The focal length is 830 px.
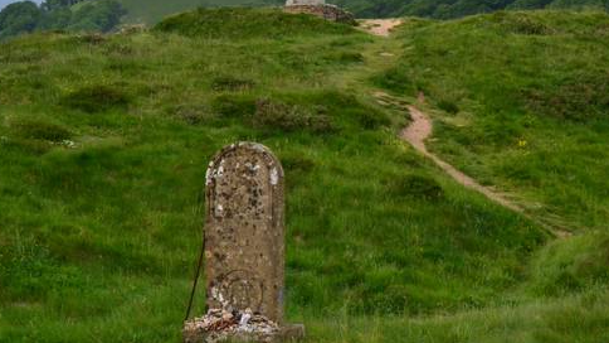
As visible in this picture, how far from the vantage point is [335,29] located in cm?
3991

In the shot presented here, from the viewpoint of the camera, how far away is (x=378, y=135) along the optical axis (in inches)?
858

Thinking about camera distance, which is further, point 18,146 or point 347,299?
point 18,146

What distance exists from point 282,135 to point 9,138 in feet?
21.3

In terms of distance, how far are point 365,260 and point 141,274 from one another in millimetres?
3998

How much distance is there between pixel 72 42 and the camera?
35.7 m

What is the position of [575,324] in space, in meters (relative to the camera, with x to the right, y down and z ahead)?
(3.41, 1.92, 10.26)

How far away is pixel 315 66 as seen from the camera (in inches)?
1189

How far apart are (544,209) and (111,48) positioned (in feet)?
66.9

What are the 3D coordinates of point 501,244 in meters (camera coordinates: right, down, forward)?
(3.96, 1.46, 16.51)

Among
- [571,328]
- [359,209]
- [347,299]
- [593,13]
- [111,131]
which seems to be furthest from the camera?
[593,13]

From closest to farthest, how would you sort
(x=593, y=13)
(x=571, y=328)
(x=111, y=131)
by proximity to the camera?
1. (x=571, y=328)
2. (x=111, y=131)
3. (x=593, y=13)

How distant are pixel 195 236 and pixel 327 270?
291cm

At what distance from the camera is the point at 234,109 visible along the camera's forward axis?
2268 centimetres

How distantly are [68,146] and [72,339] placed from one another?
29.1 ft

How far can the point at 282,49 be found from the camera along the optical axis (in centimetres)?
3347

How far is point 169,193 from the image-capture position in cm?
1777

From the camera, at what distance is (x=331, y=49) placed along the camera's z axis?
3387cm

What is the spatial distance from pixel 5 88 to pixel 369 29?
2228 cm

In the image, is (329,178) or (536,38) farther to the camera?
(536,38)

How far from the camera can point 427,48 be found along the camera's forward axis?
33.9 m

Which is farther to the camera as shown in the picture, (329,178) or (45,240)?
(329,178)

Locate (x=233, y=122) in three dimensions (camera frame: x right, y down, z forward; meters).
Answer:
(-1.87, -1.28, 21.86)
